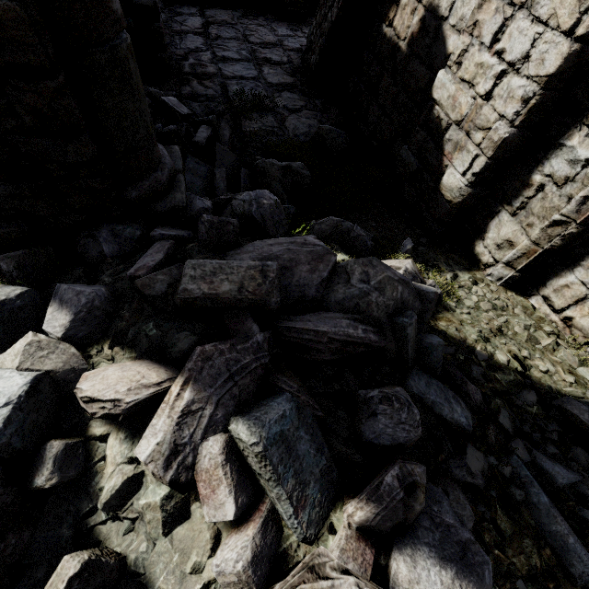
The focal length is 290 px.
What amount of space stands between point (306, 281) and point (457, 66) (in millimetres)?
3184

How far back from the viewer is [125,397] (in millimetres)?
1479

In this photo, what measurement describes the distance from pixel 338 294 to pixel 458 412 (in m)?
1.31

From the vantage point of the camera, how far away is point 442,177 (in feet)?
12.4

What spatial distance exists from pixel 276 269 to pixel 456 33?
13.3ft

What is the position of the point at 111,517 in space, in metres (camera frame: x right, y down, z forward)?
(-0.95, 1.16, 1.53)

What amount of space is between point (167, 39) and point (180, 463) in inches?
382

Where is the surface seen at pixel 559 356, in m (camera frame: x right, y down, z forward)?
(2.70, 0.63, 3.01)

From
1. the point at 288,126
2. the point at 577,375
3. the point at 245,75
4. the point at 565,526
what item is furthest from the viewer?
the point at 245,75

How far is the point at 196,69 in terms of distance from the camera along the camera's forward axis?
6.76 metres

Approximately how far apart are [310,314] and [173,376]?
1.00 metres

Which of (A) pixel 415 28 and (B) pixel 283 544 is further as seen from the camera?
(A) pixel 415 28

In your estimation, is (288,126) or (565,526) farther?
(288,126)

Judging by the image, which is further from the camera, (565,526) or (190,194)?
(190,194)

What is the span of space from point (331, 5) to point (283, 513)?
768 cm

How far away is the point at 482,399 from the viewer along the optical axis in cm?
250

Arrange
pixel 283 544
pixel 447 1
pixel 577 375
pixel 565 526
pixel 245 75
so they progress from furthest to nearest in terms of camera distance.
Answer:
pixel 245 75
pixel 447 1
pixel 577 375
pixel 565 526
pixel 283 544

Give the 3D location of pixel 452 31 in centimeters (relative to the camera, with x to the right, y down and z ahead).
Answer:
(198, -330, 370)

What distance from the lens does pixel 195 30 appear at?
7.88 m

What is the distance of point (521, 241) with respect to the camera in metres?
3.29

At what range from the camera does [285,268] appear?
230 cm

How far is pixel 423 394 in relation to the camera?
2.24m

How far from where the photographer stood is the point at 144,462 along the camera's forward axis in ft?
4.88
